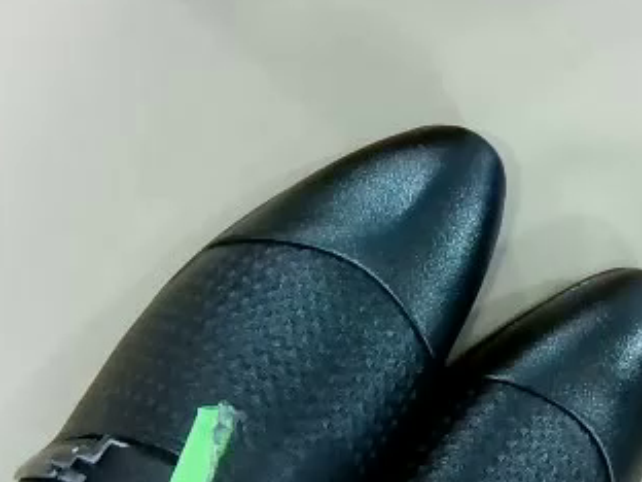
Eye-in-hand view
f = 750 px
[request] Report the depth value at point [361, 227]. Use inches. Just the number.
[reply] 9
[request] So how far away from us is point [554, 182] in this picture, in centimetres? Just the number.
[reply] 27
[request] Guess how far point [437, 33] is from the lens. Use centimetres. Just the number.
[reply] 27
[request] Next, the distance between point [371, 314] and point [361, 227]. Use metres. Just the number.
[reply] 0.03
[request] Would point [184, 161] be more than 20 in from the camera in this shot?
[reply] no
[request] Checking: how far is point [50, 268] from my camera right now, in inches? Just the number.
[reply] 10
